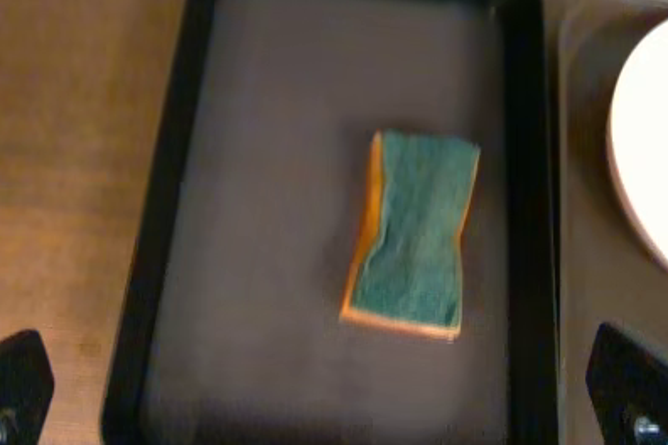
How wide does the hand have to open to take the sponge at <402, 290> in inches?
=> 1.8
Measure the sponge at <402, 290> for me, longest side. [inches]
=> 3.7
Who's closer to the camera, the sponge at <402, 290> or the narrow dark tray at <350, 37>?
=> sponge
